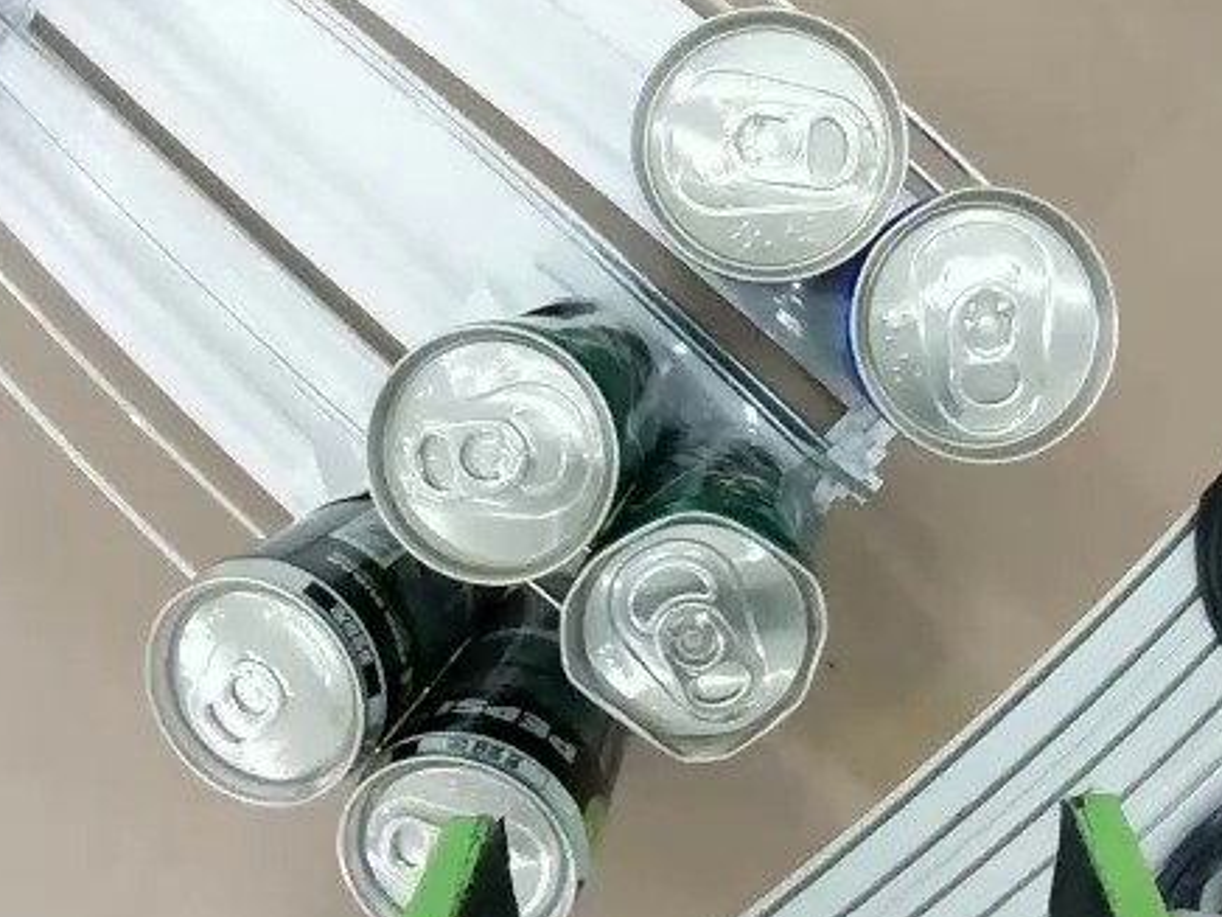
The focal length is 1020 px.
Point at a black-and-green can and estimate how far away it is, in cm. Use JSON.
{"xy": [693, 635], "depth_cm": 19.8}
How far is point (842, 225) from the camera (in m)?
0.176
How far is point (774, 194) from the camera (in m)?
0.177
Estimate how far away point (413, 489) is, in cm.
20.0
